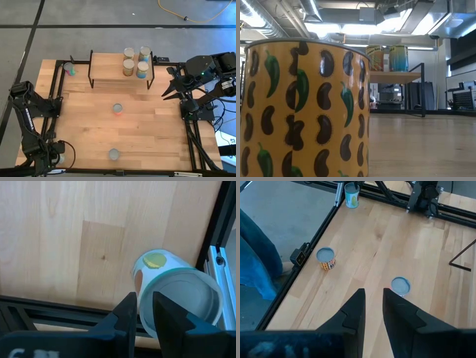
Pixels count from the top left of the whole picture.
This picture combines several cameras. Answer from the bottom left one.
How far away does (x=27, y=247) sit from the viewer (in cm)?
19.6

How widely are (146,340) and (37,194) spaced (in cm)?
23.6

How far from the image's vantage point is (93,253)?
0.198 meters

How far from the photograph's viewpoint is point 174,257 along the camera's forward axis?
6.03 inches

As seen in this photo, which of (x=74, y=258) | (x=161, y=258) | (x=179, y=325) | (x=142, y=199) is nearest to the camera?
(x=179, y=325)

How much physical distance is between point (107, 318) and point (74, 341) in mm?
33

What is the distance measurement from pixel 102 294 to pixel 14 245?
0.400 ft

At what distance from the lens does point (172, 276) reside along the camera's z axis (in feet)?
0.401

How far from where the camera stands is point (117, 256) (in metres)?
0.200

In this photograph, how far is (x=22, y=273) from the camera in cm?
20.6

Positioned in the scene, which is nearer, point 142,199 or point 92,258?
point 142,199

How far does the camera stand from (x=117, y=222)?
186 millimetres

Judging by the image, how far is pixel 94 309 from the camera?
0.722 feet

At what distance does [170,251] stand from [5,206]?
19.7 cm

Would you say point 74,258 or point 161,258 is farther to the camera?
point 74,258

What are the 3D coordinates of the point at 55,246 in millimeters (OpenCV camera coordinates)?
(-74, -27, 196)

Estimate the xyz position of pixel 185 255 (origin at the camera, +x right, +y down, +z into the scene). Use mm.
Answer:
(87, -19, 200)
